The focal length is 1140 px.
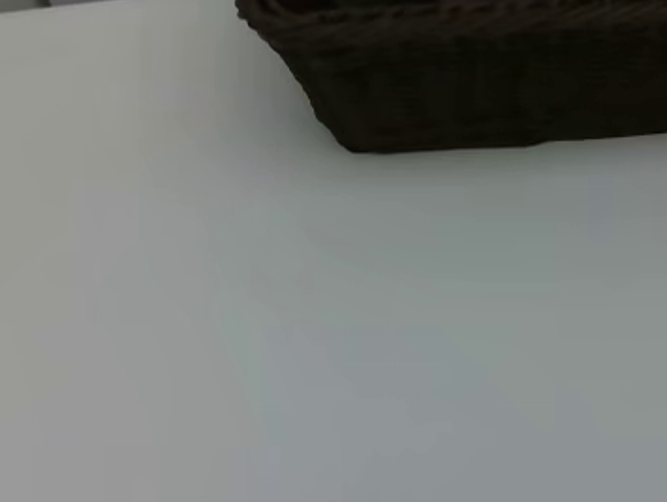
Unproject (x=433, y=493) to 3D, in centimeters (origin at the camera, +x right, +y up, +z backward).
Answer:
(3.8, -9.4, -43.9)

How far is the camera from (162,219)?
0.558 metres

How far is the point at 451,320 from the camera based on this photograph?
1.635 ft

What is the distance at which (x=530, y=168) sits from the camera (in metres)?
0.561

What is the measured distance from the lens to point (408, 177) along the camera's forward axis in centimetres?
56.3

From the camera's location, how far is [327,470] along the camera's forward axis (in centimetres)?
45.0

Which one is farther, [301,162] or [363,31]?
[301,162]

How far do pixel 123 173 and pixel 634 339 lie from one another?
265 mm

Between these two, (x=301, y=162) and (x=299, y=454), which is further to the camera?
(x=301, y=162)

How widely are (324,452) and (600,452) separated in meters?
0.111

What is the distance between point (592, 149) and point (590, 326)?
115 millimetres

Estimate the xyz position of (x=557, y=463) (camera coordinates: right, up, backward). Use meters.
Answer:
(0.088, -0.084, -0.442)

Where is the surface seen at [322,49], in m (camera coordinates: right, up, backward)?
(-0.005, 0.087, -0.502)

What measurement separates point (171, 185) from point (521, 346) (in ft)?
0.647

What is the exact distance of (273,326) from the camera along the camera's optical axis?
0.505 metres

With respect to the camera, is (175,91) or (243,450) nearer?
(243,450)

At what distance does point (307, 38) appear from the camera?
49.6cm

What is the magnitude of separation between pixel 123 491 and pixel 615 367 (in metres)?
0.206

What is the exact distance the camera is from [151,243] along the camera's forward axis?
547mm

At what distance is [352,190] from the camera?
560 mm

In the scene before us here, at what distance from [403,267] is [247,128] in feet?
0.421
